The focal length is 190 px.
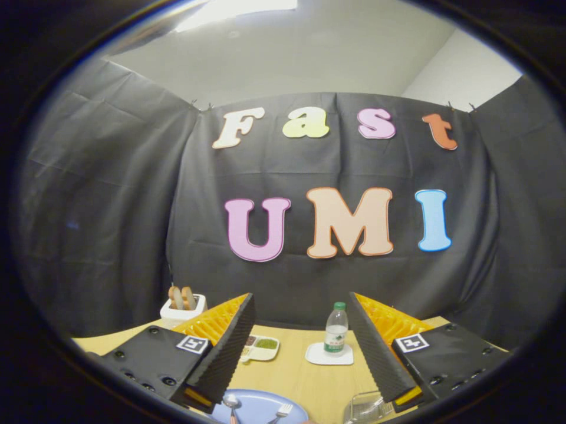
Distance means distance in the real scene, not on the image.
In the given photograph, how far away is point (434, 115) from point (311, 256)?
1.120 m

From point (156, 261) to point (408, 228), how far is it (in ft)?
3.784

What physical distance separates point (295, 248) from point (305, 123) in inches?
27.75

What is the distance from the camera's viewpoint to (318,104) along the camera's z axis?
0.909 metres

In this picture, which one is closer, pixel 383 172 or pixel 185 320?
pixel 185 320

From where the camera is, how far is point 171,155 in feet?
3.056

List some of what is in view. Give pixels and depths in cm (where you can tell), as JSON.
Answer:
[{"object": "white tray", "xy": [260, 347], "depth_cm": 44.8}, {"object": "light blue plate", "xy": [254, 407]}, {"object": "pale wooden tabletop", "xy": [302, 371]}, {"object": "white coaster", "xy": [325, 358], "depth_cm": 38.7}, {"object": "clear bottle", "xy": [336, 330]}, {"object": "silvery spoon", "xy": [232, 404]}]

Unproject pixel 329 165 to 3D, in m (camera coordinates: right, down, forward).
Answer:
(0.198, -0.232, 0.798)

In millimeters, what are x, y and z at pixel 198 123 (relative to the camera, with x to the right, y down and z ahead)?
(-565, -657, 1053)

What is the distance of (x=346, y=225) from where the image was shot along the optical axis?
72.3cm

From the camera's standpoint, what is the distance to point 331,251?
0.713 meters

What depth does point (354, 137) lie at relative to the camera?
80.6 cm

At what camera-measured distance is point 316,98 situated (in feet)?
3.037

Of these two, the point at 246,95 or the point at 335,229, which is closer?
the point at 335,229

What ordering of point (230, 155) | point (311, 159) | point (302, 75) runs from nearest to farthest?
point (311, 159)
point (230, 155)
point (302, 75)

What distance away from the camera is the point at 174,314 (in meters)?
0.387

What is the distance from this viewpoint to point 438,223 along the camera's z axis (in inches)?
24.26

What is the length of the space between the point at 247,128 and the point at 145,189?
2.142 ft
